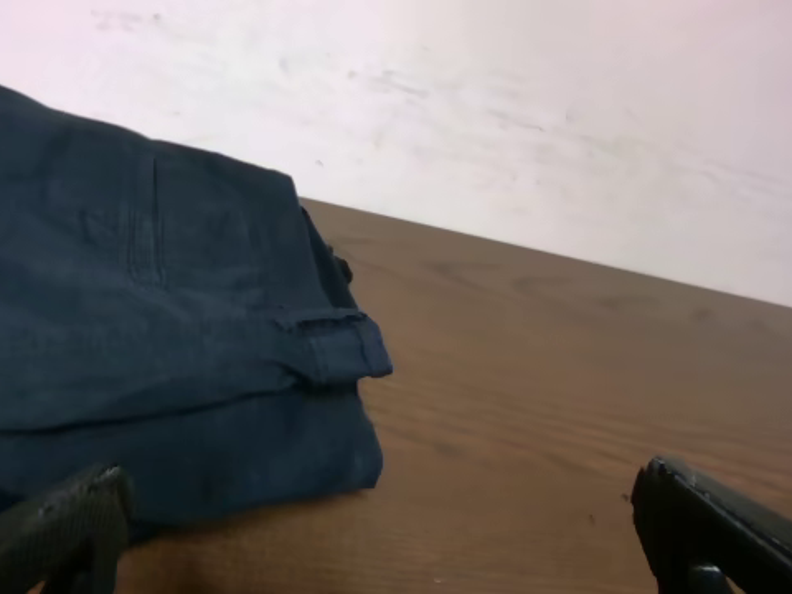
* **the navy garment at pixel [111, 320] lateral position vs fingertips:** 11.7 centimetres to the left
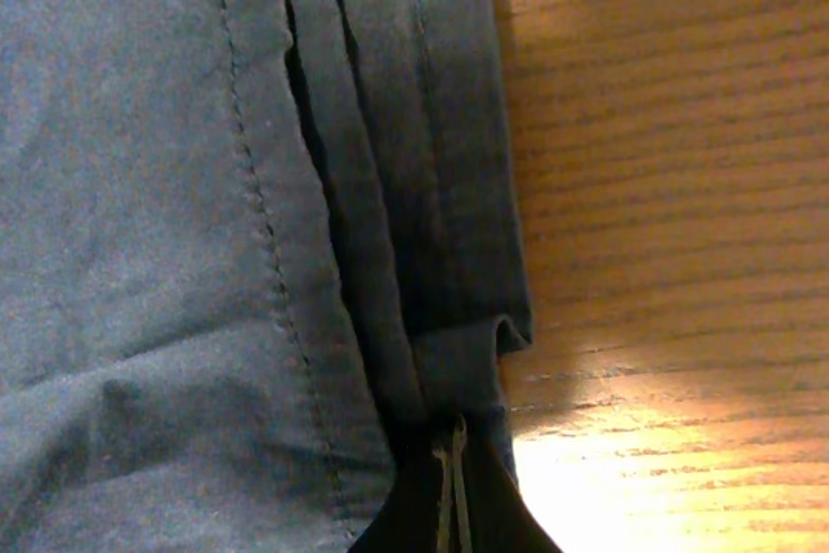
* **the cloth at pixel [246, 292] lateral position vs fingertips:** 3.7 centimetres to the left
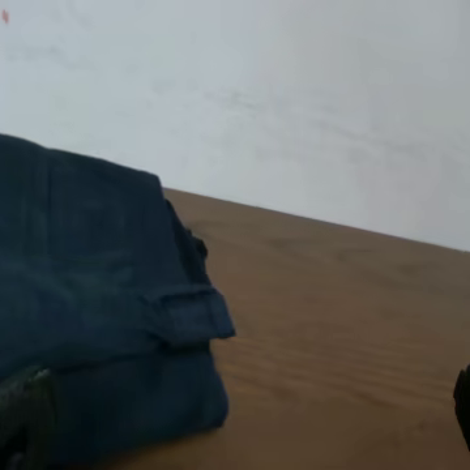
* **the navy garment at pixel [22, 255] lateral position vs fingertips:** 14.6 centimetres to the left
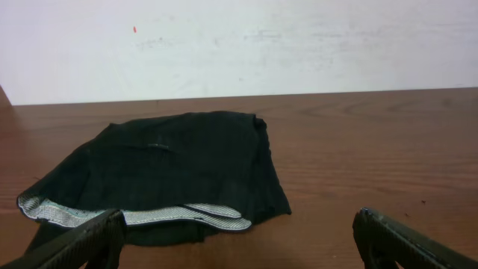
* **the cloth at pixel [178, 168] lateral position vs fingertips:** 7.6 centimetres to the left
